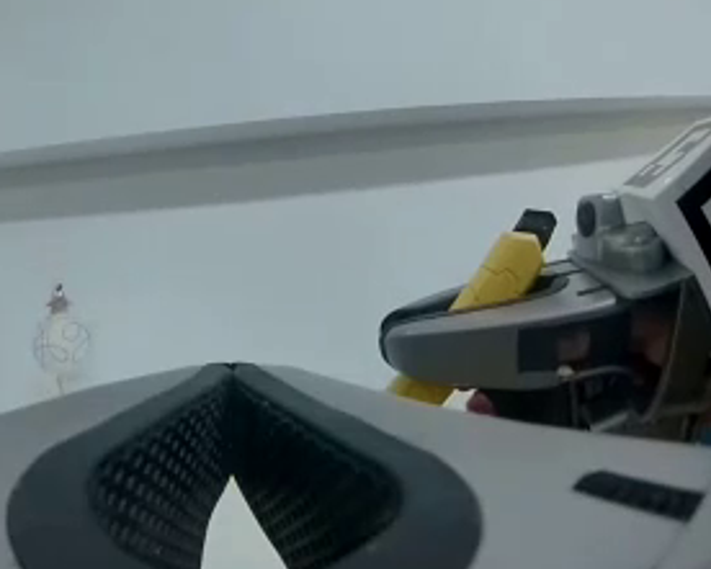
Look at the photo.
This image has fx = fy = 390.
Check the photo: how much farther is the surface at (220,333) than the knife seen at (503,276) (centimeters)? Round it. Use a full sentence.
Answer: The depth offset of the surface at (220,333) relative to the knife seen at (503,276) is 69 centimetres.
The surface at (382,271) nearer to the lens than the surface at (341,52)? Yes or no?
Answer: no
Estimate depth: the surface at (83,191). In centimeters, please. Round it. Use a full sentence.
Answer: Measured from the camera, the surface at (83,191) is 77 centimetres away.
